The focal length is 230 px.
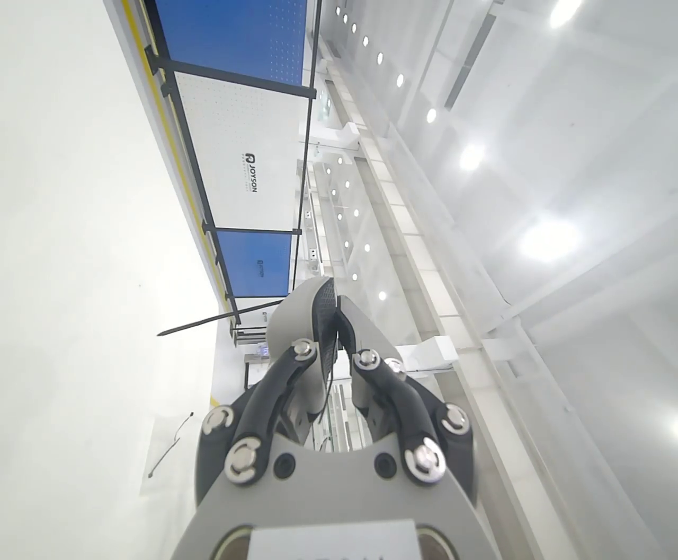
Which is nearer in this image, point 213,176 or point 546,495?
point 213,176

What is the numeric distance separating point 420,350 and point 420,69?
534.0 centimetres

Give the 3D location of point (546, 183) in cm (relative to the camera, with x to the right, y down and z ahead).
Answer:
(268.5, -128.2, 295.2)

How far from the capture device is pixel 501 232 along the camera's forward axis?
3366 millimetres

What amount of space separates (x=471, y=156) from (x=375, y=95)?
11.397 feet

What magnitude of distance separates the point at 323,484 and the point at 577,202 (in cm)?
399.1

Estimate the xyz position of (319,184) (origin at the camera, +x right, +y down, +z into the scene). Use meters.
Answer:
(-0.314, -2.505, 5.868)

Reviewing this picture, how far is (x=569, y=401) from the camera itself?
2.736 metres

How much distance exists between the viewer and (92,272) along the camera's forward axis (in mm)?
210

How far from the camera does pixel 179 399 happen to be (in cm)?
41.8

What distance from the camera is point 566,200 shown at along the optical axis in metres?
2.783

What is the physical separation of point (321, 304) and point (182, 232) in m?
0.421

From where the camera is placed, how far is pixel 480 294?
3666 mm

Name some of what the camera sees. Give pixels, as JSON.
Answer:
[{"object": "zip tie", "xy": [211, 320]}]

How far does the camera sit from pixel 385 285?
458.2 cm

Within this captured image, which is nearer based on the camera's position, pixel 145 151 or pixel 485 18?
pixel 145 151

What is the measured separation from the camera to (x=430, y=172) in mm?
4495

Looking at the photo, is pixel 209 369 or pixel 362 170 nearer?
pixel 209 369
